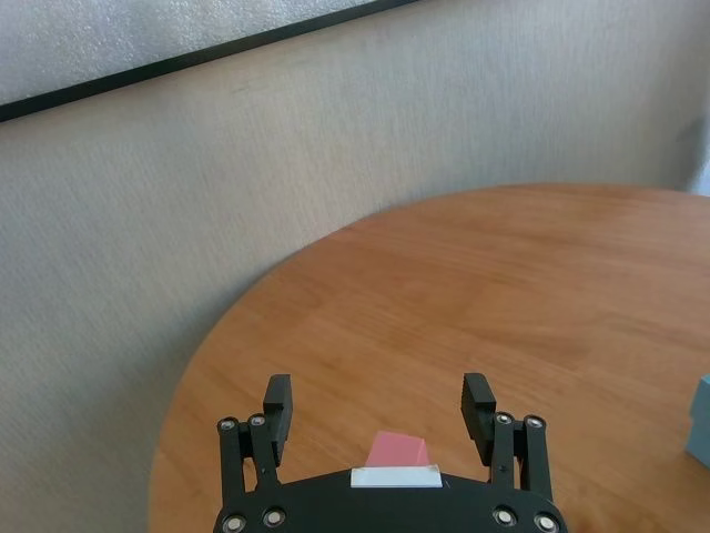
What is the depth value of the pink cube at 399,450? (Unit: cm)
25.8cm
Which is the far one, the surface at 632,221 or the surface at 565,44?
the surface at 565,44
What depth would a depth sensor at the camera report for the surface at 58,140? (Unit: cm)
38.6cm
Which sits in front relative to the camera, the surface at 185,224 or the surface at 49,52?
the surface at 49,52
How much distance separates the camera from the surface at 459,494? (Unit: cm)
10.5cm
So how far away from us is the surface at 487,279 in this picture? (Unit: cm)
42.6cm
